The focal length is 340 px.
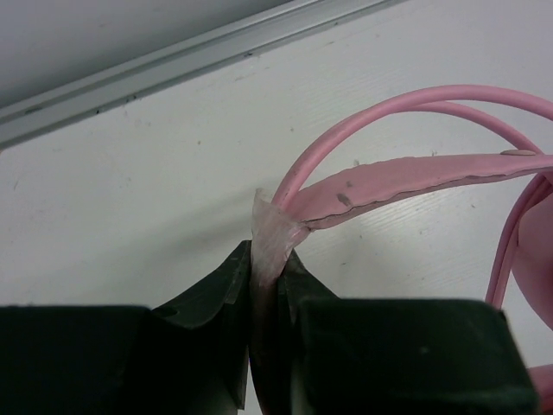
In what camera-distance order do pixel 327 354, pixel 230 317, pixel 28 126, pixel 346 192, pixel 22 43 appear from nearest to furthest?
pixel 327 354
pixel 230 317
pixel 346 192
pixel 22 43
pixel 28 126

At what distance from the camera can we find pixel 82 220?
37.7 cm

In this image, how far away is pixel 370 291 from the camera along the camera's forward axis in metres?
0.373

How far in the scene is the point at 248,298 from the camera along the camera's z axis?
0.110 m

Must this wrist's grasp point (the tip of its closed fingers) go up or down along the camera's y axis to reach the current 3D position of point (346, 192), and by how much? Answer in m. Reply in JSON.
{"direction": "up", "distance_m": 0.023}

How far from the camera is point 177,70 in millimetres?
407

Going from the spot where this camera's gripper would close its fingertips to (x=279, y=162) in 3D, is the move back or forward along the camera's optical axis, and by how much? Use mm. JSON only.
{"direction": "forward", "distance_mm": 233}

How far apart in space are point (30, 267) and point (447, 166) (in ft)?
1.414

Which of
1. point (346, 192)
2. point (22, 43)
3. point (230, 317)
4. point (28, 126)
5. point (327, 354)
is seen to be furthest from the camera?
point (28, 126)

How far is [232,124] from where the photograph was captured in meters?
0.386

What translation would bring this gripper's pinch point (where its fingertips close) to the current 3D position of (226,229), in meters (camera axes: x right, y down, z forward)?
(-0.052, 0.003, 0.227)

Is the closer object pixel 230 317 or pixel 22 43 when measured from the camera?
pixel 230 317

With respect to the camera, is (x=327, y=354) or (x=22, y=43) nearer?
(x=327, y=354)

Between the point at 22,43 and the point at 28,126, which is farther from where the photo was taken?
the point at 28,126

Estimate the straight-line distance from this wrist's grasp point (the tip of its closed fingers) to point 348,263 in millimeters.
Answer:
243

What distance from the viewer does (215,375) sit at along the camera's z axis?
0.064 m

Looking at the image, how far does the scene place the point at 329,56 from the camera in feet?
1.288

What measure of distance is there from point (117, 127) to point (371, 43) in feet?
1.024

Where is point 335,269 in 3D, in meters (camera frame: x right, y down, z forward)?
(0.063, 0.063, 0.374)

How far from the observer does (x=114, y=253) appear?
1.228 feet

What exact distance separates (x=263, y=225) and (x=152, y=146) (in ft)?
1.030

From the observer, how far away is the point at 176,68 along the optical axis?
1.339ft

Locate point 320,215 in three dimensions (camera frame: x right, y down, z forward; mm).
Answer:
(13, 1, 108)

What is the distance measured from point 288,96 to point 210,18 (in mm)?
146

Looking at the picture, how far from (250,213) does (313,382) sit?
0.350 meters

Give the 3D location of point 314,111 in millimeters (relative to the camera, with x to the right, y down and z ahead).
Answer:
(41, -116, 387)

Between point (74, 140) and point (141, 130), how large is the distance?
0.254 ft
